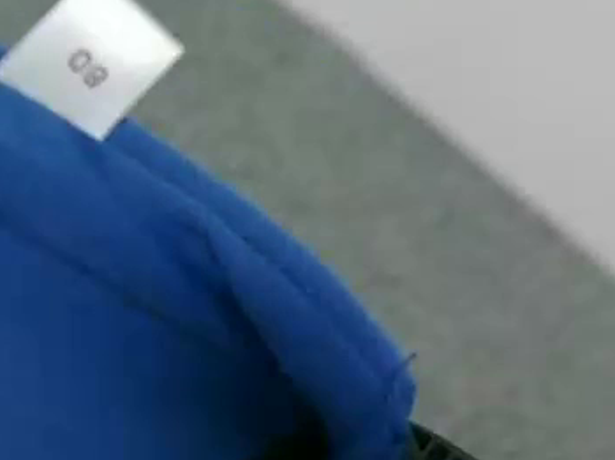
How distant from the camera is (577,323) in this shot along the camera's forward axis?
575mm

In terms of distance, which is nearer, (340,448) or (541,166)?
(340,448)

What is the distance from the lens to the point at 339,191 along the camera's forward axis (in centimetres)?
48.6

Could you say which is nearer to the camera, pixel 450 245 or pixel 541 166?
pixel 450 245

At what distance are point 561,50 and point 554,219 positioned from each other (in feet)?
0.477

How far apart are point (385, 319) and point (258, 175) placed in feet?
0.361

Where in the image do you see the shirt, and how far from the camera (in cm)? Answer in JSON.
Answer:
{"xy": [355, 434], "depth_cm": 12.1}

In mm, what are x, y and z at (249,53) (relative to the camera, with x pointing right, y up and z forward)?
(-33, 104, 491)

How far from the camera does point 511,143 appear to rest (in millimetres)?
584

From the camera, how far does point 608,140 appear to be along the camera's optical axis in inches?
21.95

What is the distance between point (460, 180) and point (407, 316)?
13.1 cm

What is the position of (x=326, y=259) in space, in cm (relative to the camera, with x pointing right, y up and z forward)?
(1.1, -1.7, 45.7)

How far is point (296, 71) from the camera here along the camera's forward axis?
0.508 m

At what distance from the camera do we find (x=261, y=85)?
486mm

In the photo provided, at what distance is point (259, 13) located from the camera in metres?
0.510

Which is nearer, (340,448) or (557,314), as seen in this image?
(340,448)

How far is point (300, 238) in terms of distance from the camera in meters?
0.452

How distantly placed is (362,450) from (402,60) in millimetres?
469

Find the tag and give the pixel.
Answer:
(90, 55)
